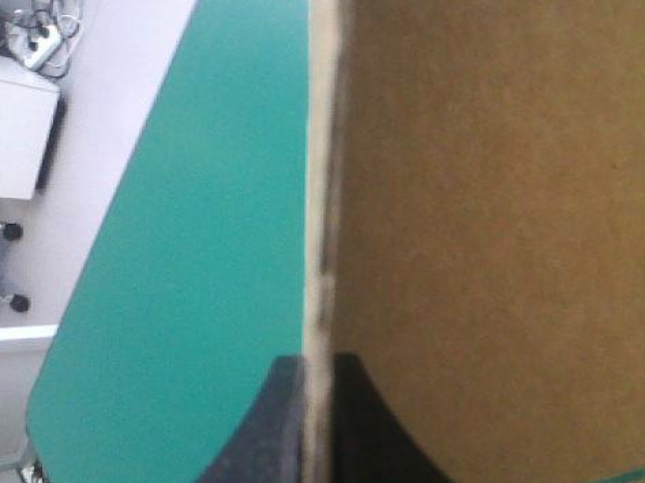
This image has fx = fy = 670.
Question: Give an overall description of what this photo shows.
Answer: A brown, cardboard-like object fills the right side of the view, with its pale edge running down the middle and dark gripper fingers at the bottom on either side of that edge. Behind it is a smooth green surface. At the left, a pale floor, part of a white cabinet-like object, some dark casters and some cables can be seen.

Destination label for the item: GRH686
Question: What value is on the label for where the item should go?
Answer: GRH686

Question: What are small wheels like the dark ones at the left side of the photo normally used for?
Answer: They let furniture or equipment be rolled across the floor.

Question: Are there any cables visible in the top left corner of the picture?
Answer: Yes, some cables can be seen in the top left corner.

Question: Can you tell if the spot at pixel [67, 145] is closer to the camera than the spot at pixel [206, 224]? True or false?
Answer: False

